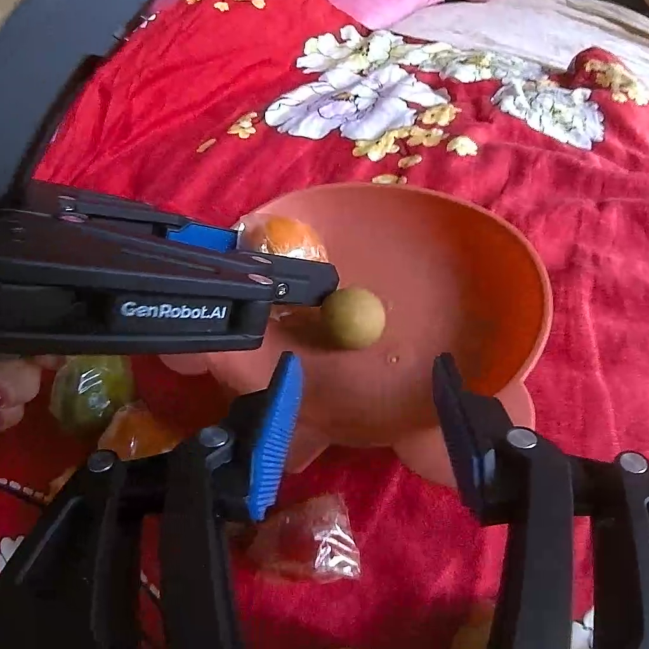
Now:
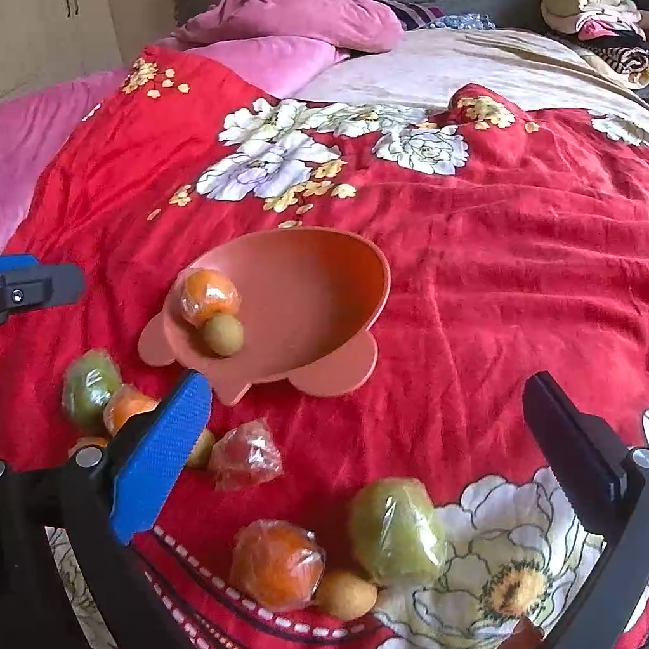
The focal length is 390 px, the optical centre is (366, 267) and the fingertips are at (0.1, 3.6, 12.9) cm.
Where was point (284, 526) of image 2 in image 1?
out of view
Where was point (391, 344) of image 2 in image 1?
[538, 390]
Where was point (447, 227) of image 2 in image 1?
[599, 220]
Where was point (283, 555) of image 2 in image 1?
out of view
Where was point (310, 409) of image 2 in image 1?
[411, 481]
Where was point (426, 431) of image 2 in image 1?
[572, 531]
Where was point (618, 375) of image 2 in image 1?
out of view
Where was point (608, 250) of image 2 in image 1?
out of view
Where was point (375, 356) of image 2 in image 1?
[532, 412]
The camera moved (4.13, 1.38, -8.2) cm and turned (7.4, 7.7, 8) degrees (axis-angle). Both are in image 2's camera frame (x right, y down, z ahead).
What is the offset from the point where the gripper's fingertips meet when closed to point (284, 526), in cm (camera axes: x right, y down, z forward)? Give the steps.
In image 1: out of view, so can't triangulate
Depth ≈ 13.7 cm
Right of the camera ≈ -3.5 cm
Down from the camera ≈ 11.1 cm
From the fingertips = (right, down, depth) - fingertips = (-3.5, 11.1, 13.7) - (0.1, 3.6, 12.9) = (-3.6, 7.5, 0.8) cm
Is that point where the fingertips would close? no
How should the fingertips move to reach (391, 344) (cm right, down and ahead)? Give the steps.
In image 1: (538, 390)
Lens distortion: too large to triangulate
Depth ≈ 22.0 cm
Right of the camera = (x - centre x) * depth / focal length = (391 - 366) * 22.0 / 390 = 1.4 cm
Down from the camera = (y - centre y) * depth / focal length = (344 - 267) * 22.0 / 390 = 4.3 cm
From the fingertips = (right, down, depth) - fingertips = (1.4, 4.3, 22.0) - (0.1, 3.6, 12.9) = (1.3, 0.7, 9.1) cm
Is that point where the fingertips would close? no
